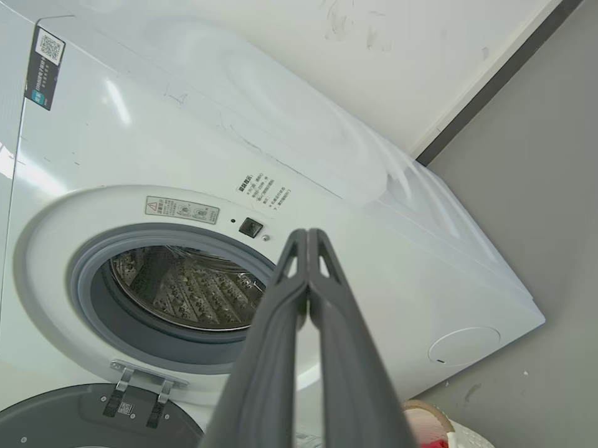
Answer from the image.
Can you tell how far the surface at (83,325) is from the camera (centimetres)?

Approx. 49.8 centimetres

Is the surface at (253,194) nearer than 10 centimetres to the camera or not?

No

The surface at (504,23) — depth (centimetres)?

Approx. 72.3 centimetres

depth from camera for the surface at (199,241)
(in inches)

Approx. 15.2 inches

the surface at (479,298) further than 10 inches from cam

Yes

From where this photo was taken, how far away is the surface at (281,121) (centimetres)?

Approx. 40.0 centimetres

